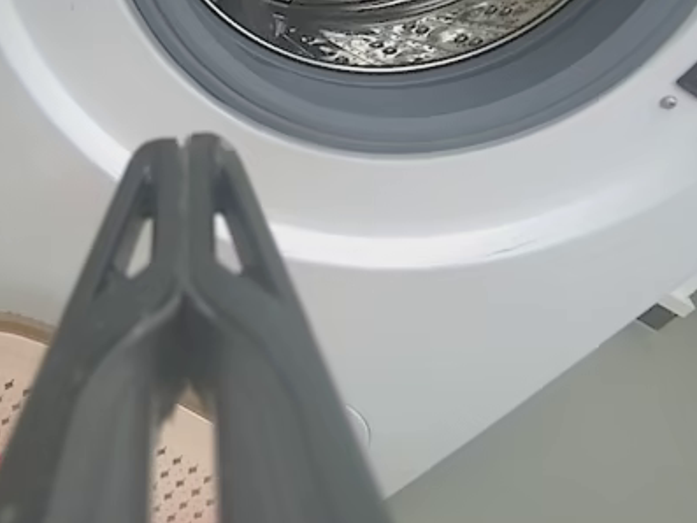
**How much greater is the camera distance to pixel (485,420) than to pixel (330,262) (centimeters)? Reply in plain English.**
12.1 cm behind.

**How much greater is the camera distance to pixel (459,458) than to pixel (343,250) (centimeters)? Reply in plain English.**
38.6 cm behind.

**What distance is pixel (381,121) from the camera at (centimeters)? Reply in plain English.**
Close to 54.2 cm.

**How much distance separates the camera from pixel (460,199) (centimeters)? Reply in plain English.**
The camera is 58.2 cm from pixel (460,199).

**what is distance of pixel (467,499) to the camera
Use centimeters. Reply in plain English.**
94.8 cm.

